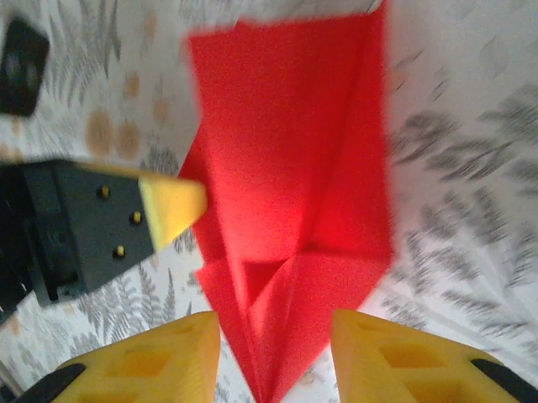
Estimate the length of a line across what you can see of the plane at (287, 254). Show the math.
Real size ≈ 17.1 cm
Edge pixels: (280, 22), (291, 386)
Size in the image = √((291 − 280)² + (386 − 22)²) = 364 px
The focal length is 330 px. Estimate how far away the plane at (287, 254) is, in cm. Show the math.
Depth = focal length × real size ÷ size in the image = 330 × 17.1 ÷ 364 = 15.5 cm
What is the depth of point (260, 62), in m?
0.144
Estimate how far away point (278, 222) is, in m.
0.156
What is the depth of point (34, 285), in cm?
14.1
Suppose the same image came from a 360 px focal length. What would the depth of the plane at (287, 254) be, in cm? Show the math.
Depth = focal length × real size ÷ size in the image = 360 × 17.1 ÷ 364 = 16.9 cm
